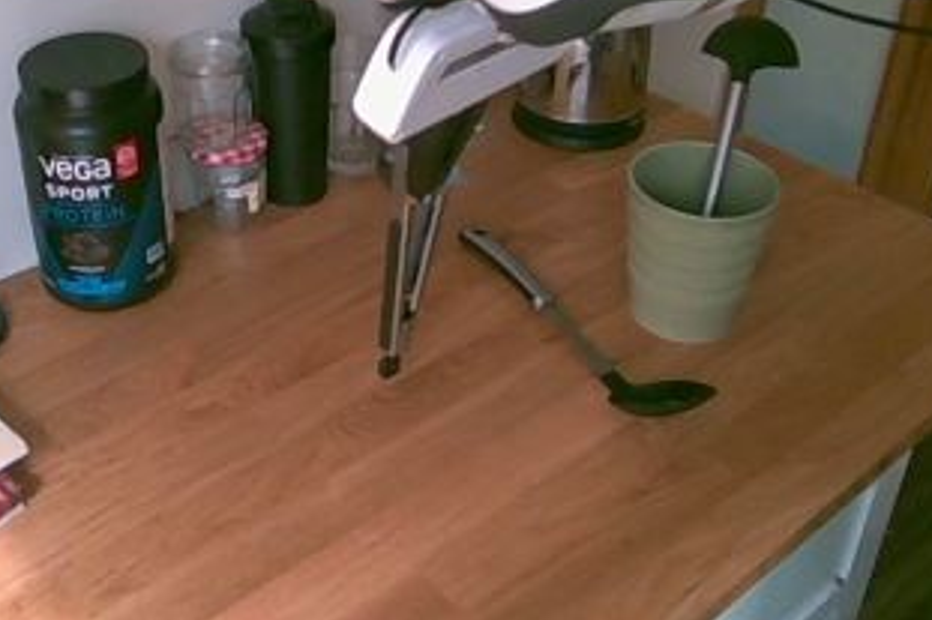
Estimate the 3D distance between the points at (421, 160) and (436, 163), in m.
0.01
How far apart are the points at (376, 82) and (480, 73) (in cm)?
8.0
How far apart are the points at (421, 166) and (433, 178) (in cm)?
1.2
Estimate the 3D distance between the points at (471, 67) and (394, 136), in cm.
6.8
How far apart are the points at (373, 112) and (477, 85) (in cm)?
8.2
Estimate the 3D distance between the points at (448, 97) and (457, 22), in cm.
5.3
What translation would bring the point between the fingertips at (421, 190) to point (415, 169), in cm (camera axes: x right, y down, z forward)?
-0.6, -1.5, -1.8
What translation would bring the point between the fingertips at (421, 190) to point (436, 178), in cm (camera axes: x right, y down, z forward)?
0.8, -0.9, -2.5
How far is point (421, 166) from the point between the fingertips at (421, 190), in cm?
3.0
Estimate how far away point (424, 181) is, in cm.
82.8
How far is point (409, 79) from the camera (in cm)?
69.1
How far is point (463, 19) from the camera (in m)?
0.71
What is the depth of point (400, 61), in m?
0.69
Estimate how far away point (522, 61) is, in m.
0.78
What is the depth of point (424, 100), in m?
0.71
